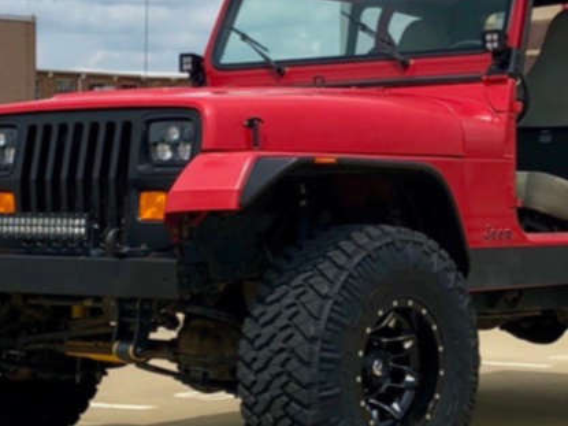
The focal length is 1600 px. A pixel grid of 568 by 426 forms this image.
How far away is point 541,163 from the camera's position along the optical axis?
7.71 m

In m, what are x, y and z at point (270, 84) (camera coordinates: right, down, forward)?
(-0.06, -0.58, 7.23)

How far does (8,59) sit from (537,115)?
27.3 metres

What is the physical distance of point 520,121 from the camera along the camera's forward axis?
24.2ft

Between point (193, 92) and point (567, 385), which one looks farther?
point (567, 385)

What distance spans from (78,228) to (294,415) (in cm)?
102

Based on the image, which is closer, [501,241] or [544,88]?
[501,241]

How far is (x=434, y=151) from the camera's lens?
603 cm

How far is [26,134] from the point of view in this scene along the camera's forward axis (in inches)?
233

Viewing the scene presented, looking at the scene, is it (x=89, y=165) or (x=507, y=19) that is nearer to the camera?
(x=89, y=165)

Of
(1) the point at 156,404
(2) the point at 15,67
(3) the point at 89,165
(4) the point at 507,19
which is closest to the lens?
(3) the point at 89,165

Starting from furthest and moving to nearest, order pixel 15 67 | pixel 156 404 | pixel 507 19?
pixel 15 67 → pixel 156 404 → pixel 507 19

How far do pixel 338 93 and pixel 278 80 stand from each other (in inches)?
50.4

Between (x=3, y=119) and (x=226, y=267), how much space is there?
3.78 feet

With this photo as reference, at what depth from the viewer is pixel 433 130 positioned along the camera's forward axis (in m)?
6.04

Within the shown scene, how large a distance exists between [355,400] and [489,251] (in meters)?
1.22

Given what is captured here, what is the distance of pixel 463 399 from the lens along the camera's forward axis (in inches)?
229

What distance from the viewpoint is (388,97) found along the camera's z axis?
6.17 m

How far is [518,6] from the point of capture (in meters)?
6.73

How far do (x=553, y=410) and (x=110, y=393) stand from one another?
95.1 inches

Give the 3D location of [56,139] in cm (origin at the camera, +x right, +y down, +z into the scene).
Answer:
(-82, -27, 583)

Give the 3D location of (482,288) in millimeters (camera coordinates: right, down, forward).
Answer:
(785, 297, 6303)

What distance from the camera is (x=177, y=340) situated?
5886 mm
